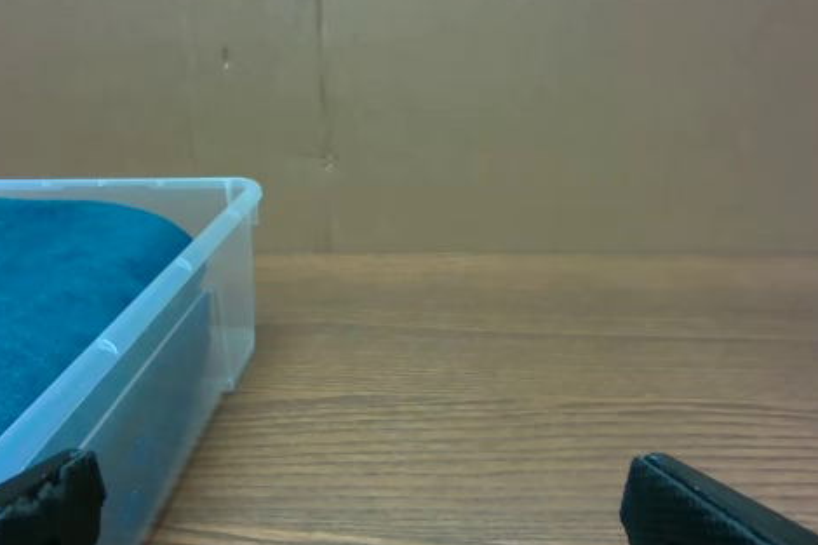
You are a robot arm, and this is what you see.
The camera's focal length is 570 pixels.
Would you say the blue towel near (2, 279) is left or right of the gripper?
left

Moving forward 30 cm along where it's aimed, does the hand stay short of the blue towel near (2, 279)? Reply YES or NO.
NO.

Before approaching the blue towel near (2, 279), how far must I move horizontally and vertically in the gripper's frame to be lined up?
20.2 cm to the left, 6.1 cm down.

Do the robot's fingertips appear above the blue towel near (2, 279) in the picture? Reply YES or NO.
NO.

